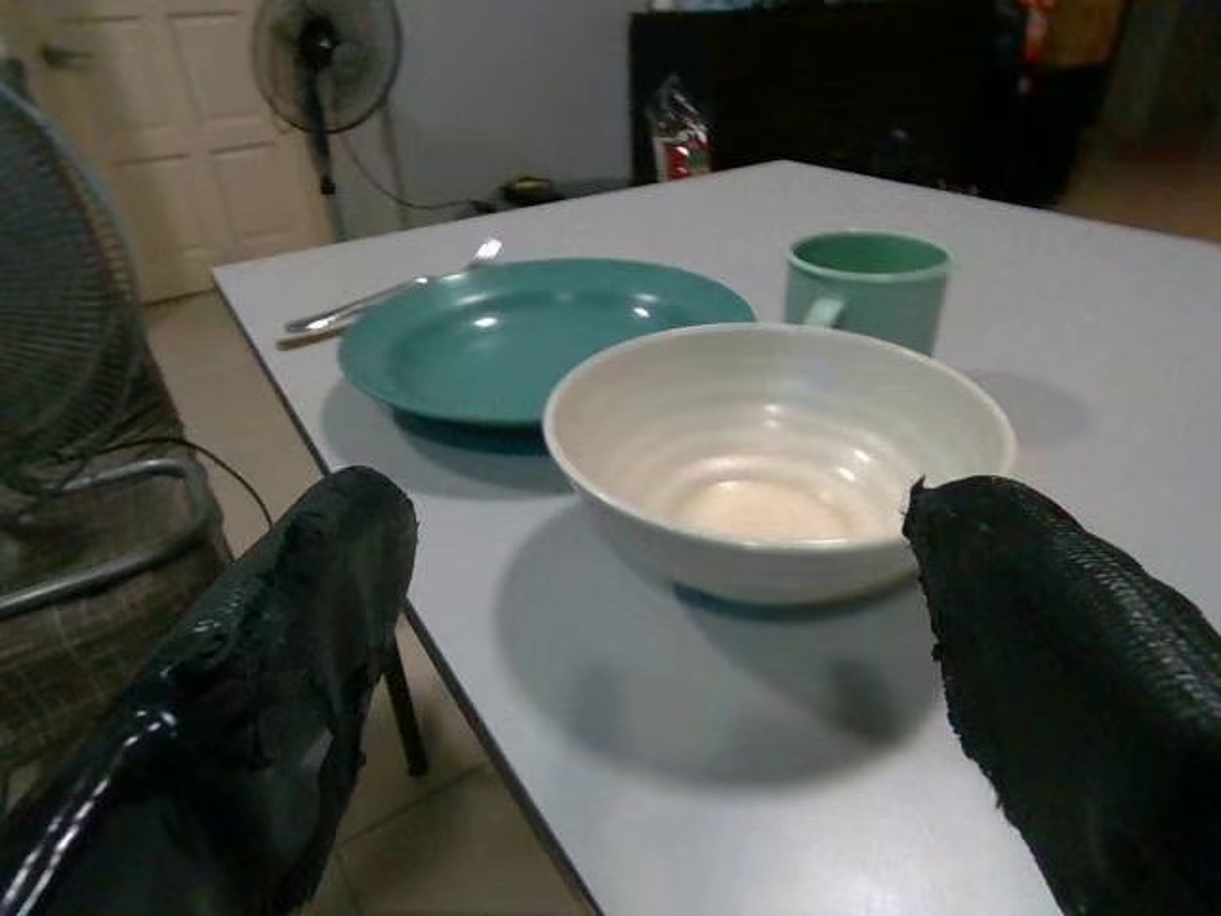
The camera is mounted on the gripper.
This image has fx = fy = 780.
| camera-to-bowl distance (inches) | 12 |
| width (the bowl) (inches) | 6 |
